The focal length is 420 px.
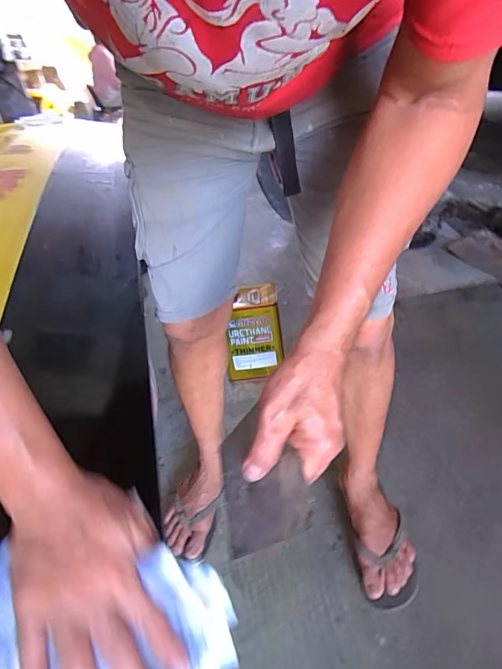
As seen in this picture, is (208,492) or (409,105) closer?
(409,105)

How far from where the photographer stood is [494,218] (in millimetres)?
1772

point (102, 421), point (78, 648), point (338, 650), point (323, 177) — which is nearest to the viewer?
point (78, 648)

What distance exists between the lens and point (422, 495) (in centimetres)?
86.6

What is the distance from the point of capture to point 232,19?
22.5 cm

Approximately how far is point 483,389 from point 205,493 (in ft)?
2.515

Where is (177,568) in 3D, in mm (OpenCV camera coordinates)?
(-57, 180, 326)

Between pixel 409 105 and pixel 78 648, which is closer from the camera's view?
pixel 78 648

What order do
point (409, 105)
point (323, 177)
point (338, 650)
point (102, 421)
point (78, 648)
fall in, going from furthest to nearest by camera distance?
point (102, 421)
point (338, 650)
point (323, 177)
point (409, 105)
point (78, 648)

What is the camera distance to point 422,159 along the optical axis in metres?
0.330

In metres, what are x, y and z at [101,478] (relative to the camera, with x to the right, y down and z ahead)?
(-0.129, 0.125, 0.365)

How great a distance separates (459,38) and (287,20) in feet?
0.393

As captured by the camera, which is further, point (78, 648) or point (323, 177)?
point (323, 177)

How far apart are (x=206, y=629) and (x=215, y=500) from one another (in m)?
0.573

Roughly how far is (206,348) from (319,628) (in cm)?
50.9

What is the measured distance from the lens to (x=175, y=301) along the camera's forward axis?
2.036ft

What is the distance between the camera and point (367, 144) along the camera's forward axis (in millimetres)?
355

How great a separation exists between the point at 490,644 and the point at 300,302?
1.279 m

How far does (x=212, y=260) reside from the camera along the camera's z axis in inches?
23.91

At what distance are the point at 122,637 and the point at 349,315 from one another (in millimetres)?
296

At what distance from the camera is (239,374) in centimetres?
122.1

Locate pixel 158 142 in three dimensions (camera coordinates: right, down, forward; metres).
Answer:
(-0.120, -0.249, 0.548)

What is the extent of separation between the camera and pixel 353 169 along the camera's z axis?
1.186 ft
